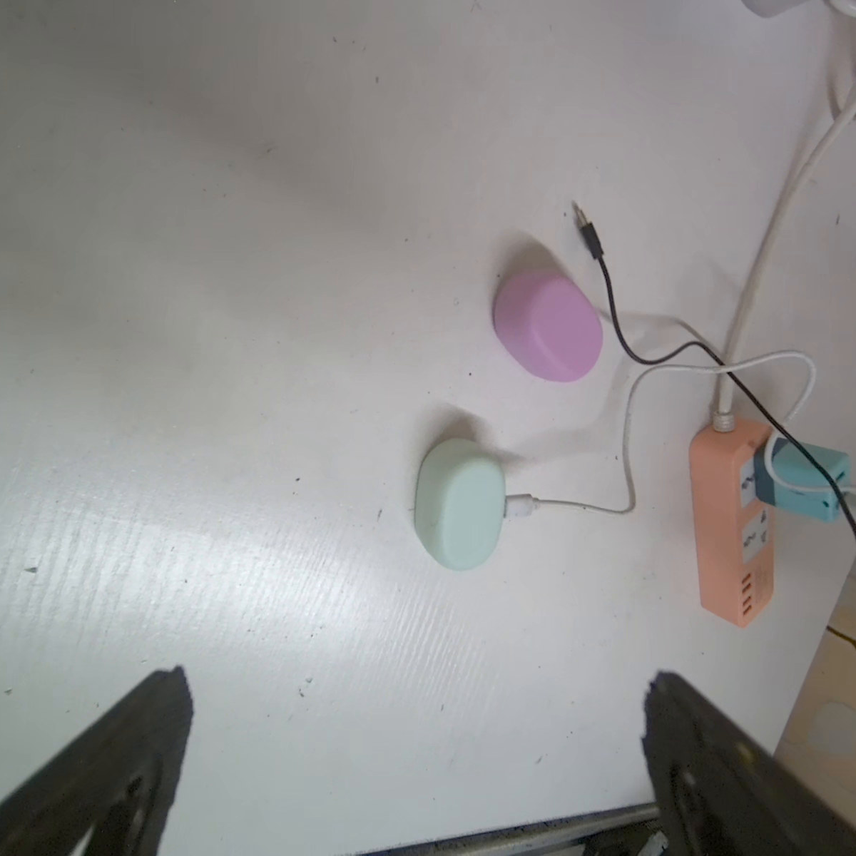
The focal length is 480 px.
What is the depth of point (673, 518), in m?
0.352
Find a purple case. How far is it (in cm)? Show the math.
Location: (548, 325)
Opposite edges: (506, 272), (587, 375)
Span in the image = √((587 − 506)² + (375 − 272)²) = 131 px
Physical span ≈ 6.3 cm
Distance = focal length × physical span / span in the image = 480 × 6.3 / 131 = 23.1 cm
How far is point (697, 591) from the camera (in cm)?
39.2
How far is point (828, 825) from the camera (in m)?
0.059
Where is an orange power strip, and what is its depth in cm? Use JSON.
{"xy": [735, 533], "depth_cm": 34.1}
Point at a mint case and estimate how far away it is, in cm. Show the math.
Location: (458, 503)
Opposite edges: (415, 502), (504, 505)
Span in the image = √((504 − 415)² + (505 − 502)²) = 89 px
Physical span ≈ 4.5 cm
Distance = focal length × physical span / span in the image = 480 × 4.5 / 89 = 24.3 cm
